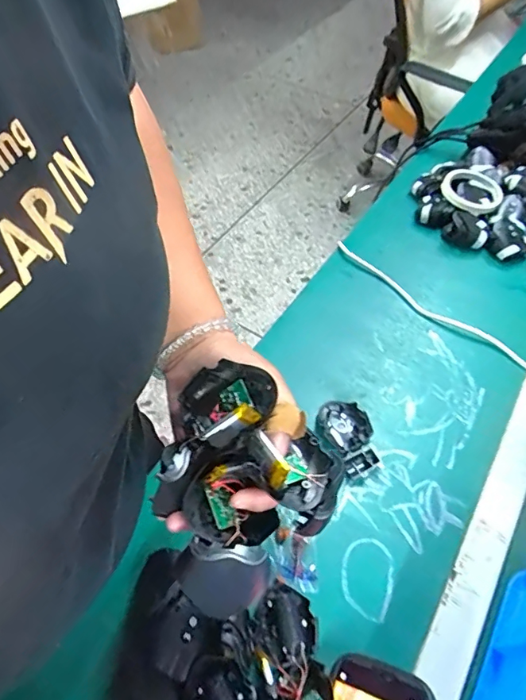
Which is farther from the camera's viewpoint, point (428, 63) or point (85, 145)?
point (428, 63)

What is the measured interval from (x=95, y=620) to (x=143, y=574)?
54 millimetres

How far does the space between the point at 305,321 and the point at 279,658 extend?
0.375 metres

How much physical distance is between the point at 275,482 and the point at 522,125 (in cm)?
86.6

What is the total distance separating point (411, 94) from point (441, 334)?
3.388 feet

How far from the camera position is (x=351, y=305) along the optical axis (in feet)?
2.122

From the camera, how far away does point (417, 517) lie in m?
0.483

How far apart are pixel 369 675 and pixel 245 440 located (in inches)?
9.59

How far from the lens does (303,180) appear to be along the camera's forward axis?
6.734 feet

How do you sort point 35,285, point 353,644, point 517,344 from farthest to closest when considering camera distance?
point 517,344
point 353,644
point 35,285

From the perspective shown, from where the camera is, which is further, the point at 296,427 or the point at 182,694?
the point at 182,694

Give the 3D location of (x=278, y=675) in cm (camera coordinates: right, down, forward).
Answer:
(1.3, 26.6, 39.0)

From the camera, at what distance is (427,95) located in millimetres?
1283

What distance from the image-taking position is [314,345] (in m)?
0.606

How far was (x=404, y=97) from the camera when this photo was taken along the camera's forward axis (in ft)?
4.584

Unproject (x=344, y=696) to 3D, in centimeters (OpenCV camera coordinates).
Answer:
(6.3, 26.9, 36.9)

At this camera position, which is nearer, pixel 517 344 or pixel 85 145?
pixel 85 145

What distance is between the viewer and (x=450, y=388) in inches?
22.65

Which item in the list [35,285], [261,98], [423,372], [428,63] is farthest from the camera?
[261,98]

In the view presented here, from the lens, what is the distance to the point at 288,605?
1.351ft

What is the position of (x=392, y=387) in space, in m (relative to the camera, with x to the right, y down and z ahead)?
(0.155, 0.045, 0.571)

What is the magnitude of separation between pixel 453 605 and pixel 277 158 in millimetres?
1986

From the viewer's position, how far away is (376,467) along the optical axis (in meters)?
0.504
